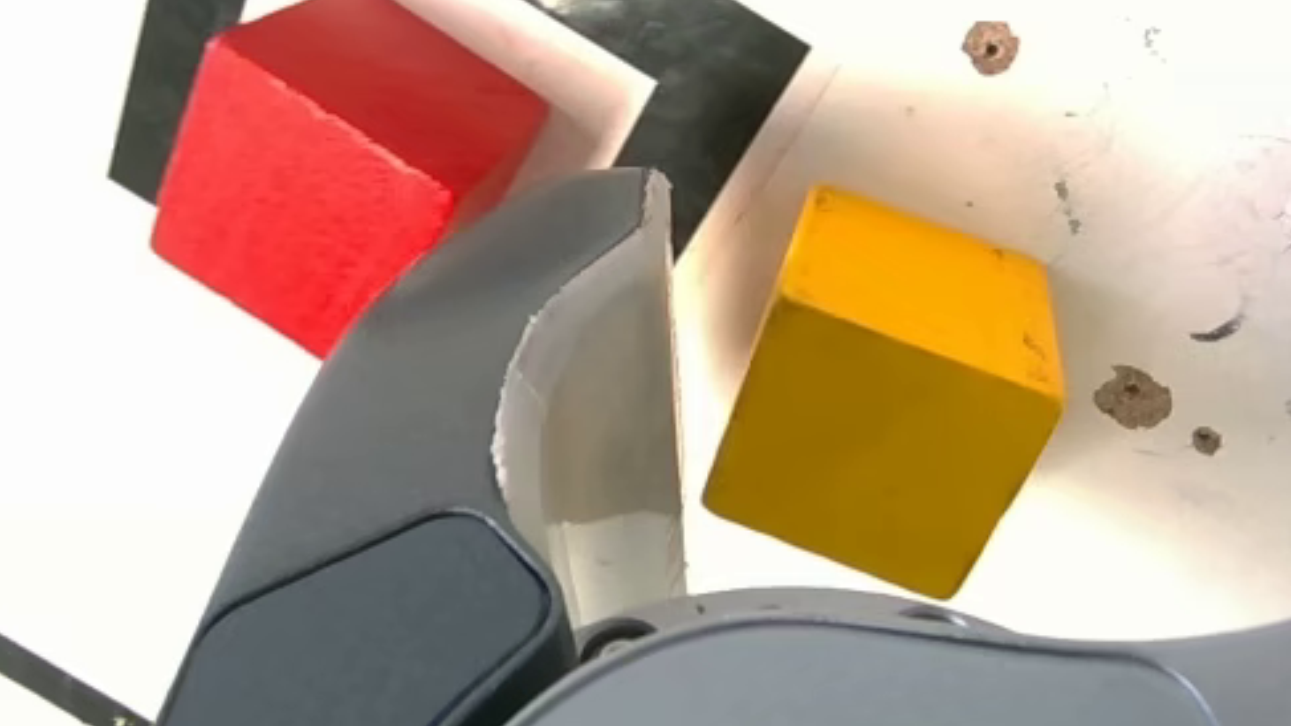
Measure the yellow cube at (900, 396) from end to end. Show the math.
True size ≈ 5.3 cm
Edges: (841, 561), (959, 235)
Apparent size = √((959 − 841)² + (561 − 235)²) = 347 px
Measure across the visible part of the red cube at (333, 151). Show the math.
True size ≈ 5.4 cm
Edges: (235, 301), (420, 20)
Apparent size = √((420 − 235)² + (301 − 20)²) = 336 px
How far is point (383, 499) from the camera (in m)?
0.075
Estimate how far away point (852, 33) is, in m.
0.157
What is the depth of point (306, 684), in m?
0.064
